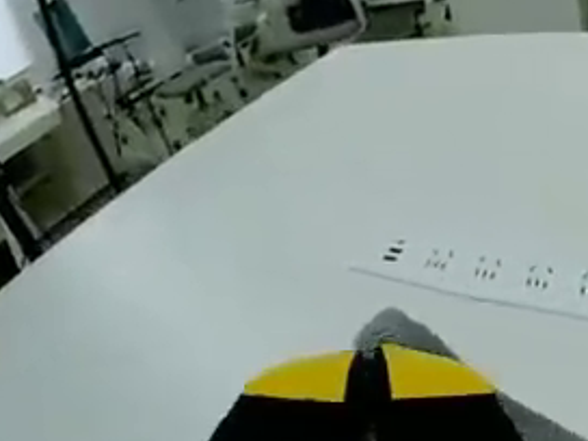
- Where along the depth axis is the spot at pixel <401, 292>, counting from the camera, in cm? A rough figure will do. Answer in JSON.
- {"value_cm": 35}
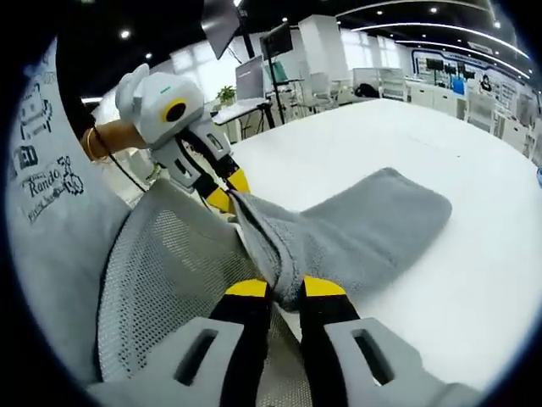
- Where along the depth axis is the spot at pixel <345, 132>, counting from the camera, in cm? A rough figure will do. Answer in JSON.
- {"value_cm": 57}
